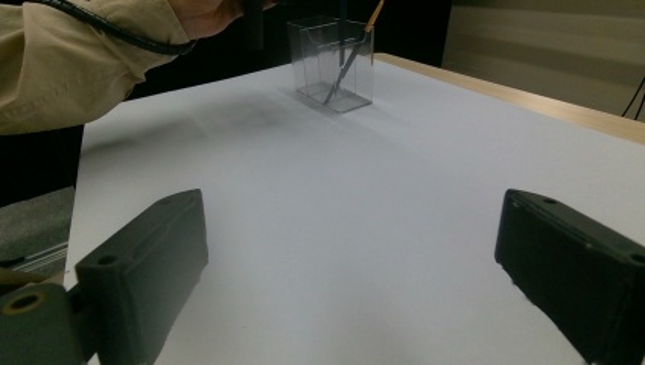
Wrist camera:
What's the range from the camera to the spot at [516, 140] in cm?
34.3 centimeters
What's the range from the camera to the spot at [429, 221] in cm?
25.7 centimeters
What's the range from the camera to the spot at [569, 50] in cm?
116.5 centimeters
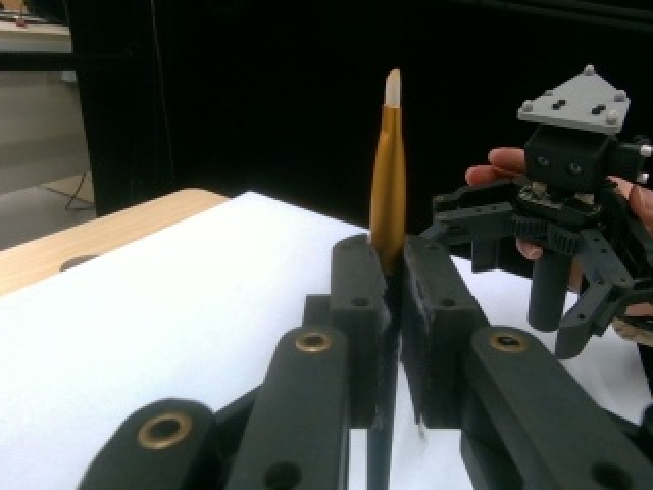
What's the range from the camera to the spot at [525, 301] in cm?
46.7 centimeters
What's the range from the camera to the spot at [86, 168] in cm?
170.7 centimeters
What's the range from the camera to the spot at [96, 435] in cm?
25.8 centimeters
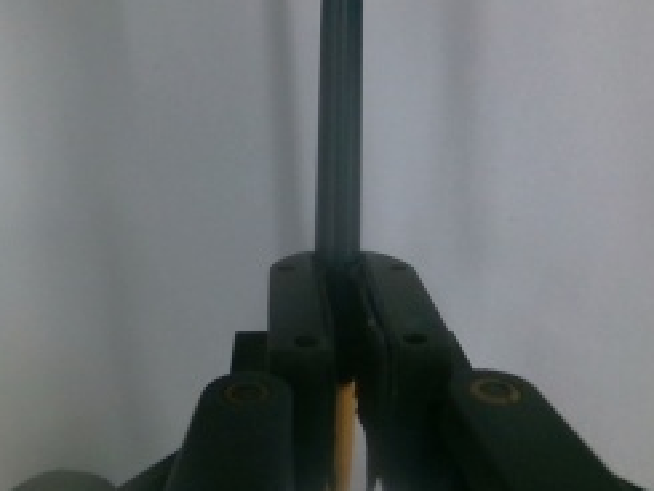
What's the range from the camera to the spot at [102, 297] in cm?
14.9 centimeters
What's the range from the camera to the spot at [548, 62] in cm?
15.0 centimeters
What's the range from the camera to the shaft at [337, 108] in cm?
9.6 centimeters
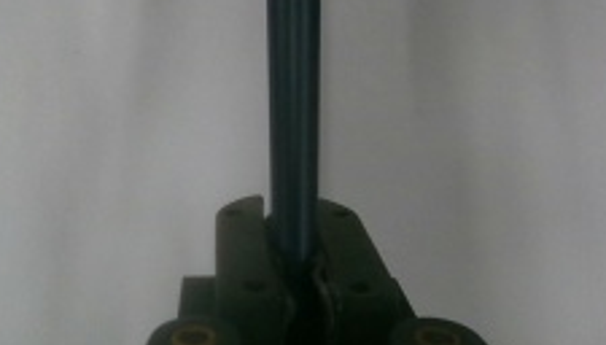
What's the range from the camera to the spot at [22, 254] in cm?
13.3 centimeters
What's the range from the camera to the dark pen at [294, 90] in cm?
7.8 centimeters
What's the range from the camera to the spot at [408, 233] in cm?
15.6 centimeters
